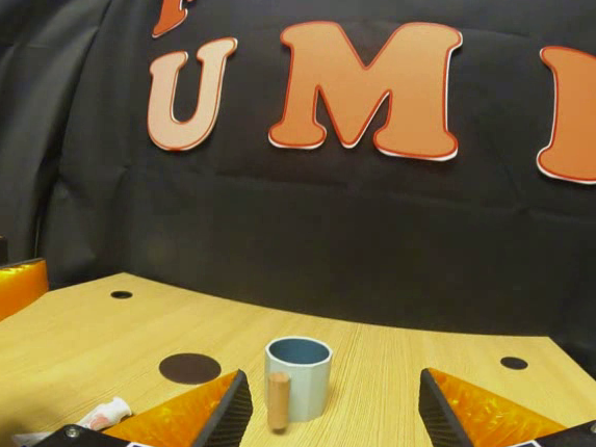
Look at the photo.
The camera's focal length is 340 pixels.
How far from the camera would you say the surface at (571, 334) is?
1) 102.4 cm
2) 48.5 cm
2) 48.5 cm
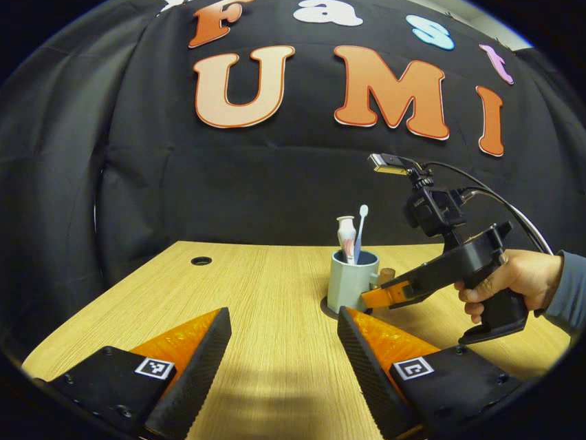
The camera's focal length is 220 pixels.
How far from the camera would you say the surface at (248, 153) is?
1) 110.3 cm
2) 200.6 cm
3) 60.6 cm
3) 60.6 cm
